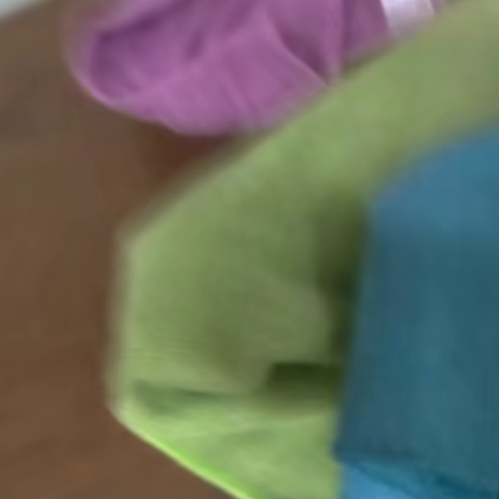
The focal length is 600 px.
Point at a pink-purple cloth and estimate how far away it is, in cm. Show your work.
Pixel: (211, 50)
Edges: (74, 52), (368, 52)
Size in the image = 368 − 74 = 294 px
True size ≈ 13.0 cm
Depth = focal length × true size ÷ size in the image = 600 × 13.0 ÷ 294 = 26.5 cm
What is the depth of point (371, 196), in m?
0.213
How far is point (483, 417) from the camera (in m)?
0.165
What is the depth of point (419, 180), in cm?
20.0
